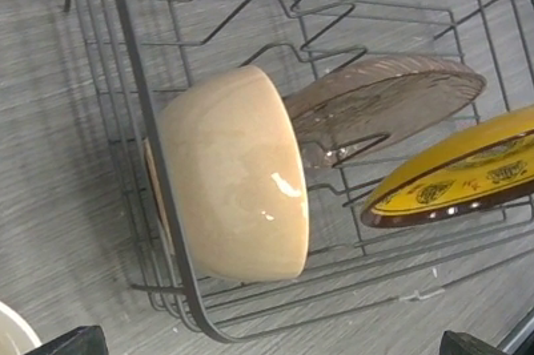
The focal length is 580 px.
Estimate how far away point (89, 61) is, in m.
0.349
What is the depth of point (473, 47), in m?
0.597
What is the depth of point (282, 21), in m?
0.449
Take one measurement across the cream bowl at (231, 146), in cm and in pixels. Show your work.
Actual size: about 10.3 cm
Opposite edges: (210, 78), (265, 281)
Size in pixels = sqrt((265 - 210)^2 + (281 - 78)^2) = 210 px
